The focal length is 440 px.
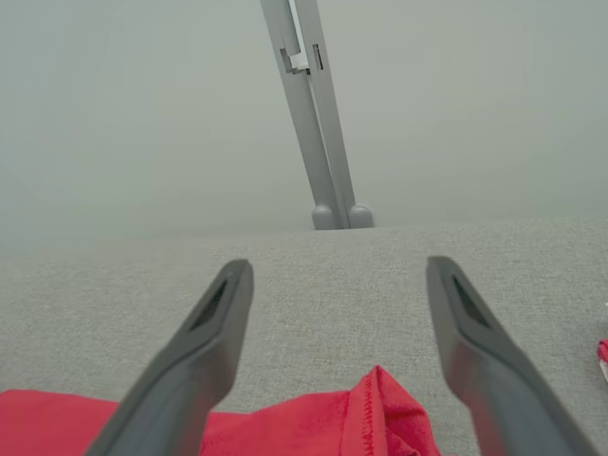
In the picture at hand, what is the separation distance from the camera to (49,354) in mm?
374

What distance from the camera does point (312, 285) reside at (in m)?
0.372

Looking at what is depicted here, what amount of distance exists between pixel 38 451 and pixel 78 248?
354mm

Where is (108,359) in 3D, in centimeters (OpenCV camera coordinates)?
(-15.4, 10.3, 34.9)

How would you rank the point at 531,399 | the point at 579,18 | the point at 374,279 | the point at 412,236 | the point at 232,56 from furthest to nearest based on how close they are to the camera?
1. the point at 232,56
2. the point at 579,18
3. the point at 412,236
4. the point at 374,279
5. the point at 531,399

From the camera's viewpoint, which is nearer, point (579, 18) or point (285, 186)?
point (579, 18)

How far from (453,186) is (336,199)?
0.651 feet

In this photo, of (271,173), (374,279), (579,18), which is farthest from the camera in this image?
(271,173)

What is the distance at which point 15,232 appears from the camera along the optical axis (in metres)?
1.060

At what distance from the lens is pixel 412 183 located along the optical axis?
0.702 m

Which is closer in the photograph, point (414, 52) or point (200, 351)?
point (200, 351)

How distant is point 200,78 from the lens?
0.717m

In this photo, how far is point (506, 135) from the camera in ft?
2.031

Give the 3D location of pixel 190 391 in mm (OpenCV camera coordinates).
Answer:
(-19, 28, 75)

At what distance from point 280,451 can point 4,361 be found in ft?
0.978

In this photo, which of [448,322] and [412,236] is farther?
[412,236]

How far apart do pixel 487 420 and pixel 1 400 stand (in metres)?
0.342

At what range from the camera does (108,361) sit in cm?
34.7

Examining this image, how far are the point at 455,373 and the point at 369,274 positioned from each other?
285 millimetres

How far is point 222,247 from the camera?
1.569 ft

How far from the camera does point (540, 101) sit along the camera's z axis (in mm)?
581

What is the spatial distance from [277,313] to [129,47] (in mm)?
581

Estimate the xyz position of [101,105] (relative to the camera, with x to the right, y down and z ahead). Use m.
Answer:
(-0.359, -0.219, 0.798)
